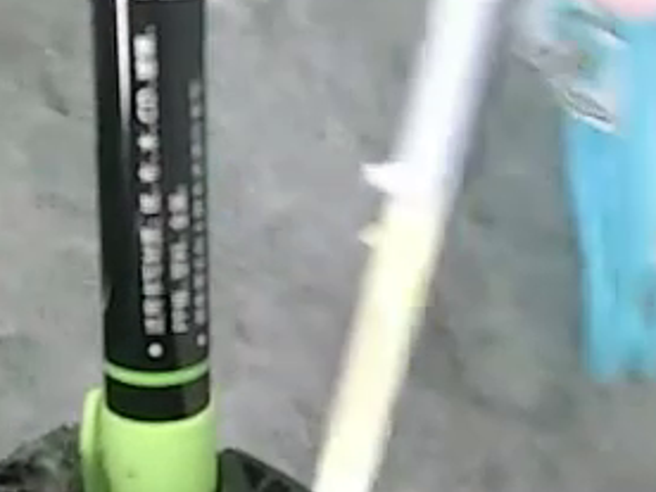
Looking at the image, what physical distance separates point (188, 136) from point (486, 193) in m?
0.133

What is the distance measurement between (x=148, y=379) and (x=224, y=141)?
11.2 centimetres

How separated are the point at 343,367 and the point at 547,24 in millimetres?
84

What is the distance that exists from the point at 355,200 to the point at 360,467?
61 millimetres

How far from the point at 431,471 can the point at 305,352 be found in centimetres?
4.1

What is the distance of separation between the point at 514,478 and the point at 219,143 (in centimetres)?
10.3

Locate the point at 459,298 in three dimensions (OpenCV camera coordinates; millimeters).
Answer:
(29, 12, 239)

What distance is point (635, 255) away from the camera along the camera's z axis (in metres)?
0.242

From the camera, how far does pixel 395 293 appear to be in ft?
0.775

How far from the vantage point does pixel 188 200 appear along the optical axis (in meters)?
0.114

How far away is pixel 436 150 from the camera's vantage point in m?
0.232

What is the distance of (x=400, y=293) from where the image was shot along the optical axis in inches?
9.31

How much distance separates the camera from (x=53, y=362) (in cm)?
22.5

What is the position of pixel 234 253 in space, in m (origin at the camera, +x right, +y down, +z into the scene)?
(-0.020, 0.001, 0.228)

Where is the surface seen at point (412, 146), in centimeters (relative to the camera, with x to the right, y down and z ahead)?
(1.8, -2.1, 23.1)

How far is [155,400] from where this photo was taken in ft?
0.388

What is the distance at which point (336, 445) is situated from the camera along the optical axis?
0.788 ft

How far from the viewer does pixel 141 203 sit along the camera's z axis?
11.2 cm
